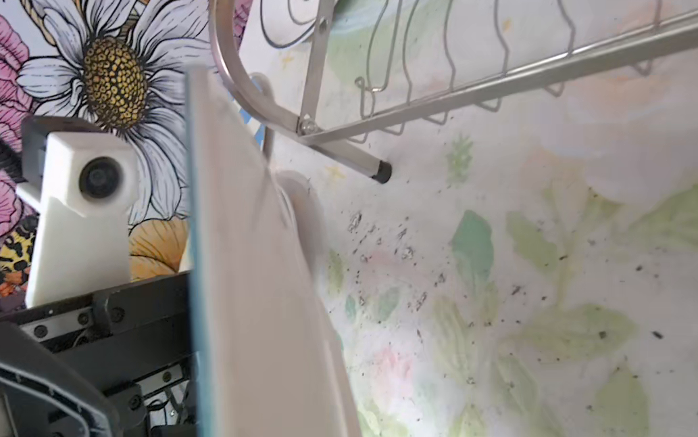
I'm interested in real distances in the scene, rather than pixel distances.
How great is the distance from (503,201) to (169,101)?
55.3 centimetres

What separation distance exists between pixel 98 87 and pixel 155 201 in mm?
155

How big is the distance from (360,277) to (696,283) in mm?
223

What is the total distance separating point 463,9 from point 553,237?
0.584ft

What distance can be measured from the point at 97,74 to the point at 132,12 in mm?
88

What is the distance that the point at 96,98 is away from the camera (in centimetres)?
63.4

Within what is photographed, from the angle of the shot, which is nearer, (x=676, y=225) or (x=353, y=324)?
(x=676, y=225)

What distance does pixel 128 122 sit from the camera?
0.660 metres

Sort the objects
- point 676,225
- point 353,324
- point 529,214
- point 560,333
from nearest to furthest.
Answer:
1. point 676,225
2. point 560,333
3. point 529,214
4. point 353,324

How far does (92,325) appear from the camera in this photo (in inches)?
9.01

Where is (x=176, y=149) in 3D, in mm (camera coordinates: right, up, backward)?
(-255, 88, -701)

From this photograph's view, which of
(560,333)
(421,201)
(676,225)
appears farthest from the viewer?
(421,201)

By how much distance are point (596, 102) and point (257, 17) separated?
0.496 meters

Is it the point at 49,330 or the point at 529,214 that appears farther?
the point at 529,214

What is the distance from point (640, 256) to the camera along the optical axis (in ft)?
0.696

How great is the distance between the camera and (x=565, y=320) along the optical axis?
0.231 meters

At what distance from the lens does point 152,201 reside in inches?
27.35

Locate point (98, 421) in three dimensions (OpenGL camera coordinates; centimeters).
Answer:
(-9.0, -6.9, -15.7)

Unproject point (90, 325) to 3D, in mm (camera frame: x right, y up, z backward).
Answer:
(-132, -52, -228)

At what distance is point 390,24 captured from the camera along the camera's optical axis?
409mm

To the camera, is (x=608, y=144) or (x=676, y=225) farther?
(x=608, y=144)

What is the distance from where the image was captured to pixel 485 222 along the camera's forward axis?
0.284m

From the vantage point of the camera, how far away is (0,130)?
1.917 feet
